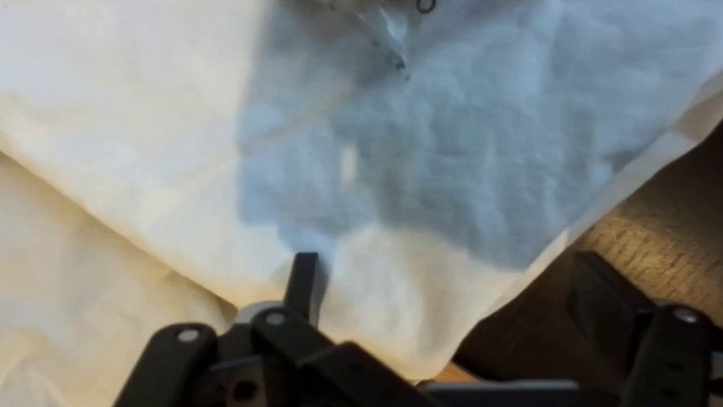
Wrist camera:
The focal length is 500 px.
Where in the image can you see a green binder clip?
I can't spot any green binder clip.
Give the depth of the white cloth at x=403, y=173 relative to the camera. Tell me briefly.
Looking through the camera, the white cloth at x=403, y=173 is about 14.6cm away.
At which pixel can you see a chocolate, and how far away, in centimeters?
I don't see any chocolate in this image.
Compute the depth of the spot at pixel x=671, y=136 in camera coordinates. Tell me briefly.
Along the camera's viewing axis, the spot at pixel x=671, y=136 is 13.2cm out.
